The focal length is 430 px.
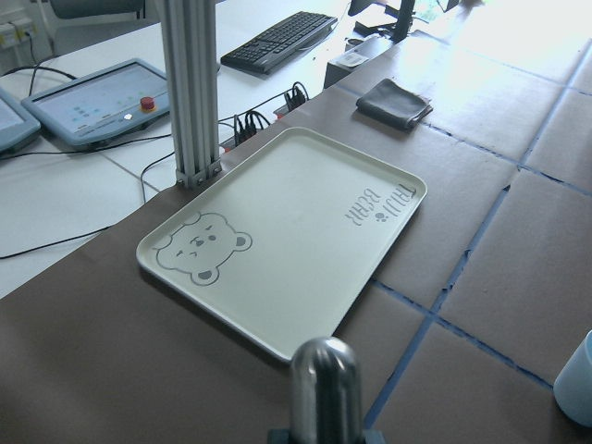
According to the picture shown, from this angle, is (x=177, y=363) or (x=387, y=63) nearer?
(x=177, y=363)

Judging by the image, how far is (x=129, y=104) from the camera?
3.086 feet

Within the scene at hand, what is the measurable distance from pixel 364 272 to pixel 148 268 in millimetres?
268

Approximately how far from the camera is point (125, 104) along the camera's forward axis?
939mm

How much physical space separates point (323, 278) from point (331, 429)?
1.318 feet

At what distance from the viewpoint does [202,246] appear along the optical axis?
1.811ft

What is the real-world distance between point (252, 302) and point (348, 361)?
14.41 inches

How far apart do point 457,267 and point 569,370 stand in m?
0.181

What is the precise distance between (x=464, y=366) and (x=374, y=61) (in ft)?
2.342

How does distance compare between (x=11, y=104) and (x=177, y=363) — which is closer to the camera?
(x=177, y=363)

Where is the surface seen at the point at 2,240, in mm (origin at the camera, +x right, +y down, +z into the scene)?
(-462, 26, 673)

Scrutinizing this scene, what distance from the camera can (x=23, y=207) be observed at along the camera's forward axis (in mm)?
729

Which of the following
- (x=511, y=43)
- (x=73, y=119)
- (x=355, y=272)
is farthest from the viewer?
(x=511, y=43)

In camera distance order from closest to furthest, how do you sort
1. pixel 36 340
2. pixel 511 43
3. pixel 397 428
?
pixel 397 428 < pixel 36 340 < pixel 511 43

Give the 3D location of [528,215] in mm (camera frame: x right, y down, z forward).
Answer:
(351, -14, 649)

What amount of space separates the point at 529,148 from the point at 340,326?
1.662ft

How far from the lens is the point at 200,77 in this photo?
0.523 meters

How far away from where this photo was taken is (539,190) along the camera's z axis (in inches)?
27.21

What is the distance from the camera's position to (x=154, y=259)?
21.10 inches

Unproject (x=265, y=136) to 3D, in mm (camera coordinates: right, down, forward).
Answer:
(-53, -149, 729)

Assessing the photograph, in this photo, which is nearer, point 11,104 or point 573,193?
point 573,193

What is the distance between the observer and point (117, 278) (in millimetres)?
520

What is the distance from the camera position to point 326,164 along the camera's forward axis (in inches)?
27.25
